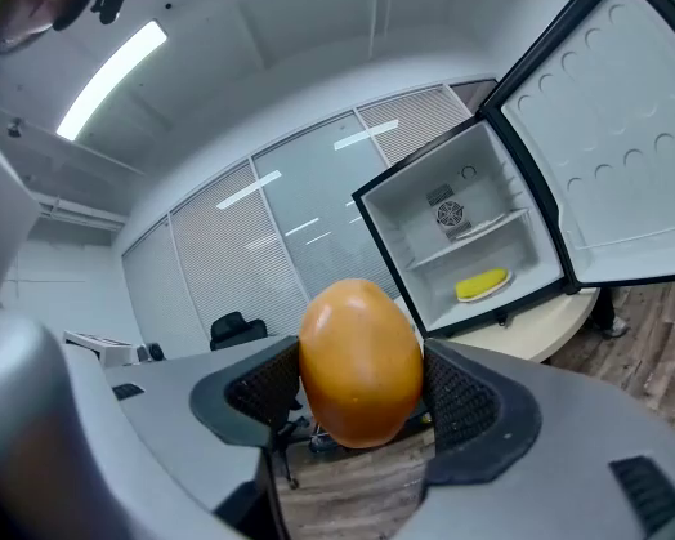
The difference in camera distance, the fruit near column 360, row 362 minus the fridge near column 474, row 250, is -0.46 metres.
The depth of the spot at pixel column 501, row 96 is 0.20 metres.
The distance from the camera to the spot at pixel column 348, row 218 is 1.51 metres.
